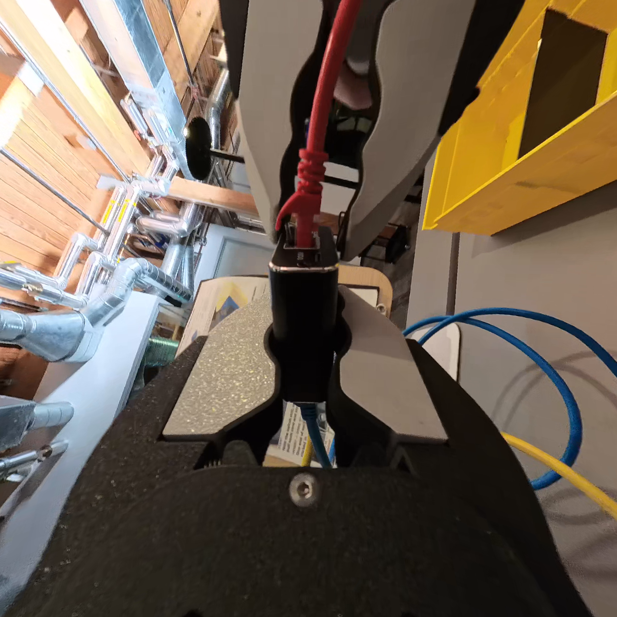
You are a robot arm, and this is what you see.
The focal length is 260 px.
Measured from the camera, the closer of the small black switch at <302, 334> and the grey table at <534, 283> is the small black switch.
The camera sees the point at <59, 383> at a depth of 243.0 centimeters.
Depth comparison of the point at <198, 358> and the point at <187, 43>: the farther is the point at <187, 43>.
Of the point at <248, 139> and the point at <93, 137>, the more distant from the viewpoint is the point at <93, 137>.
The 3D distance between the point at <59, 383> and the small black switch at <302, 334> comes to 337.7 centimeters.
